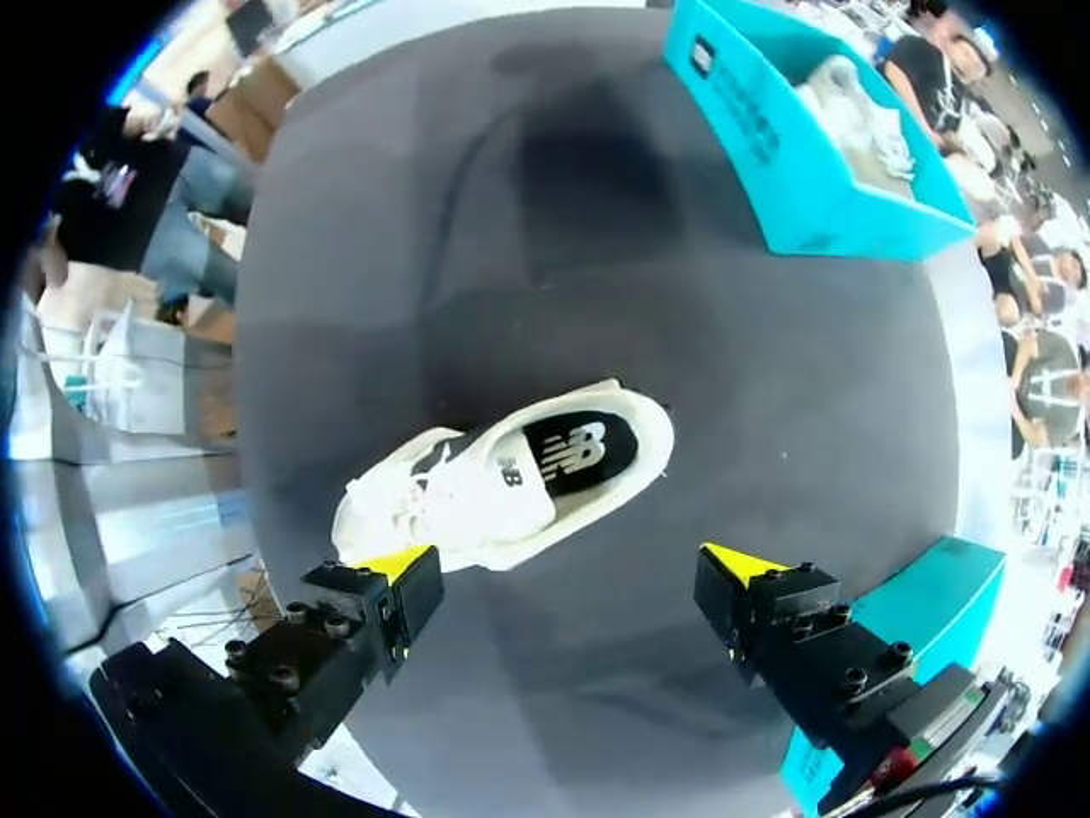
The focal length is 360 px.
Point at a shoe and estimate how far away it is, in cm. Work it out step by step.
Pixel: (494, 495)
Opposite edges: (487, 428), (524, 561)
Size in the image = √((524 − 487)² + (561 − 428)²) = 138 px
Real size ≈ 8.0 cm
Depth = focal length × real size ÷ size in the image = 360 × 8.0 ÷ 138 = 20.9 cm
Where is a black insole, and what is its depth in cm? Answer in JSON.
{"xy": [581, 450], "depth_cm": 25.5}
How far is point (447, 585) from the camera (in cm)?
29.6
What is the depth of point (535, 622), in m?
0.295
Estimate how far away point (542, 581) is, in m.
0.295
